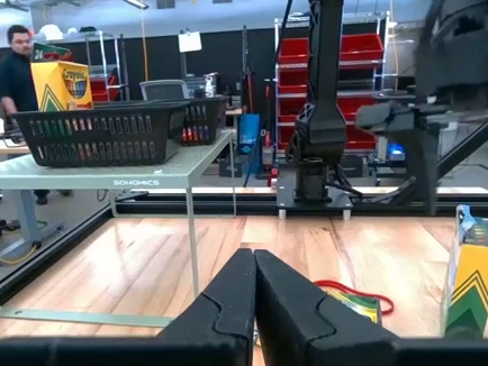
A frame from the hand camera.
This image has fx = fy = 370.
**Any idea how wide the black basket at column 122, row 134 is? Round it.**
Close to 6cm.

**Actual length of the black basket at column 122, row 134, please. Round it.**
Roughly 15cm.

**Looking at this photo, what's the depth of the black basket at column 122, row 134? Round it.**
About 33cm.

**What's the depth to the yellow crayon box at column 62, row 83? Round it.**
34cm from the camera.

